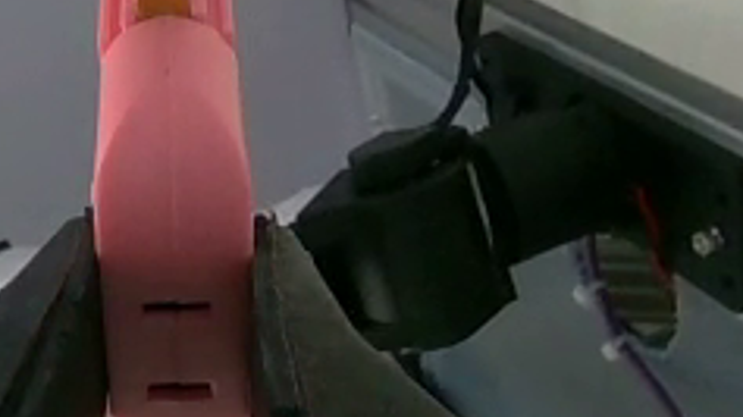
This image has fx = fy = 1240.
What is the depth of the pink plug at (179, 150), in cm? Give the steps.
Physical size ≈ 1.6 cm
Edge pixels: (98, 150), (246, 150)
Size in the image = 246 − 98 = 148 px
Distance from the camera = focal length × physical size ÷ size in the image = 1240 × 1.6 ÷ 148 = 13.4 cm
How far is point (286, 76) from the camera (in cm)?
84.8
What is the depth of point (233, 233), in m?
0.13
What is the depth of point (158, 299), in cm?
13.0
